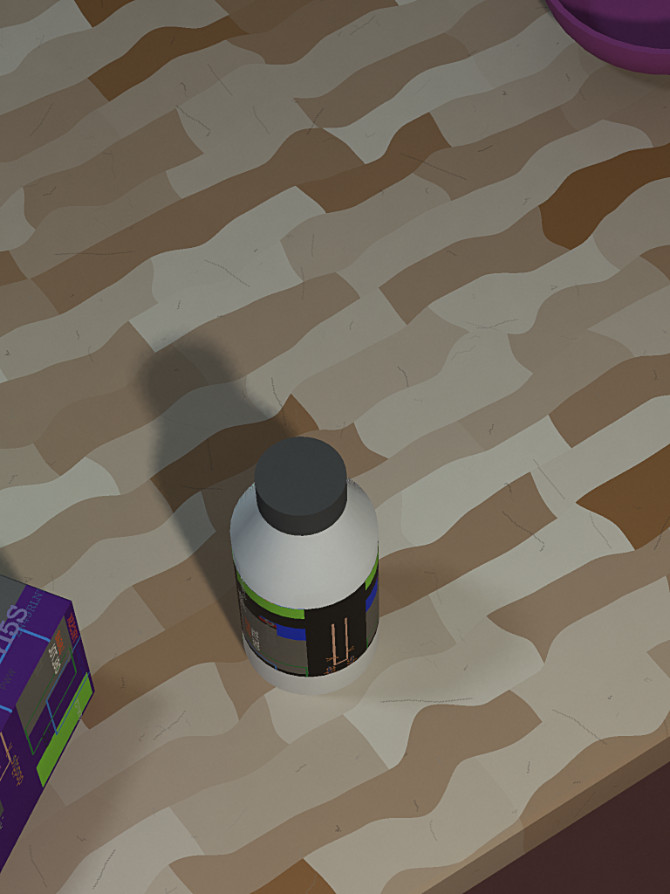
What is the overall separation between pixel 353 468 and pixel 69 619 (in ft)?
0.491

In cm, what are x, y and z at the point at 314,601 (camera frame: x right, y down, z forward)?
(-0.7, 5.2, 74.6)

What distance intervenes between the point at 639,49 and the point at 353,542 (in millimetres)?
285

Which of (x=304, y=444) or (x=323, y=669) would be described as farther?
(x=323, y=669)

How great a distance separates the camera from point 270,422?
2.847ft

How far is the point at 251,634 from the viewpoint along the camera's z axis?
78.7cm

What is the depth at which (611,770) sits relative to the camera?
2.589ft

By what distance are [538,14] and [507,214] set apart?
0.111 m

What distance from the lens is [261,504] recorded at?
72.5cm

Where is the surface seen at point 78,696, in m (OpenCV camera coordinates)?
(-0.091, 0.088, 0.790)

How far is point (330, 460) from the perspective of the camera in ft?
2.386

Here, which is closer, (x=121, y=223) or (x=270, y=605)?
(x=270, y=605)

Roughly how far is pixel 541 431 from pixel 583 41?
0.176m

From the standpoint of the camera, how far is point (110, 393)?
87.7 cm

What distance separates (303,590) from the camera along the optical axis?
740 mm

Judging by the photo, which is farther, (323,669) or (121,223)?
(121,223)

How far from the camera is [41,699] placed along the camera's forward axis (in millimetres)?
752
